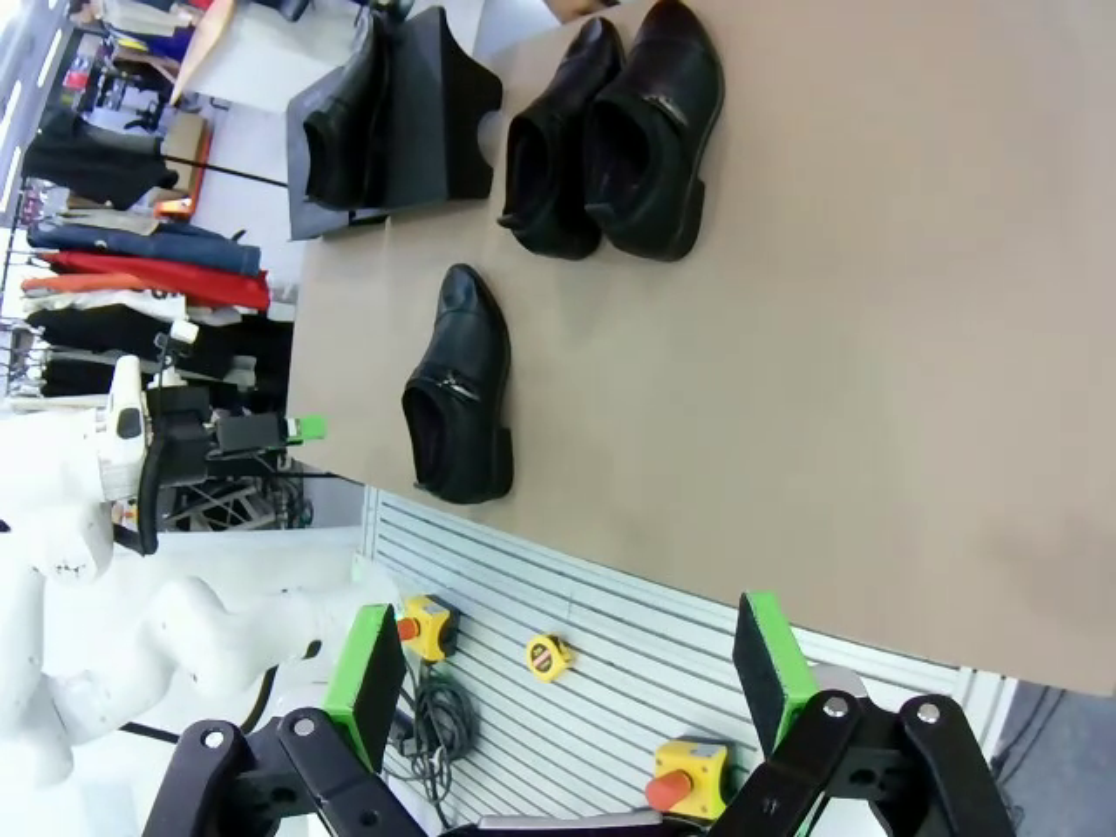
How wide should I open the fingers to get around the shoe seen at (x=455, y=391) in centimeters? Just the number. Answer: 10.5
